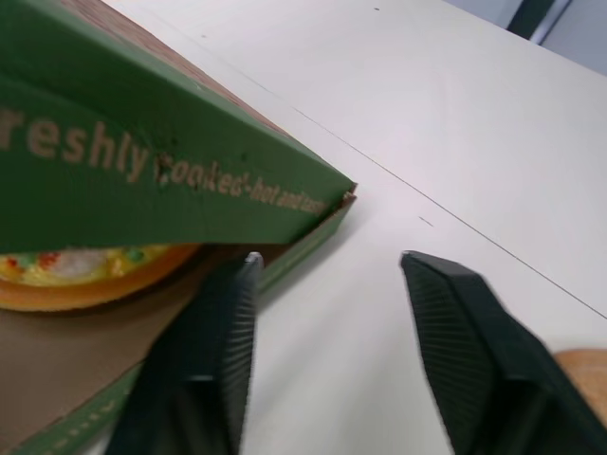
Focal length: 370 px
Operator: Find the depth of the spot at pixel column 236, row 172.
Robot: Close to 11.2 centimeters.
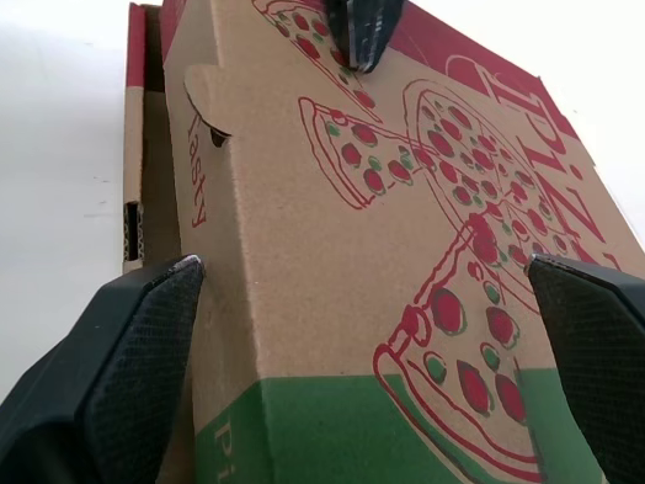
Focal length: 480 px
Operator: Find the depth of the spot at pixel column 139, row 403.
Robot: Close to 7.2 centimeters.
